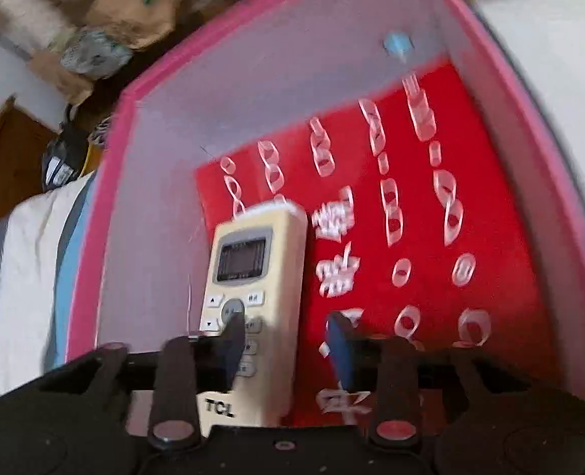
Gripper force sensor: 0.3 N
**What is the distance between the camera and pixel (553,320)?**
4.8 inches

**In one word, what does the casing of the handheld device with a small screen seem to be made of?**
Plastic

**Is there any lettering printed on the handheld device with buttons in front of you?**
Yes, there is lettering printed near its lower end.

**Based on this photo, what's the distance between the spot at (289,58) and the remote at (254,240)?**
4.9 inches

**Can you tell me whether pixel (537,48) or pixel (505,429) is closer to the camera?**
Pixel (505,429)

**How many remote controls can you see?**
Just one

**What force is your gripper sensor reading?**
My gripper force sensor reads 0.3 N.

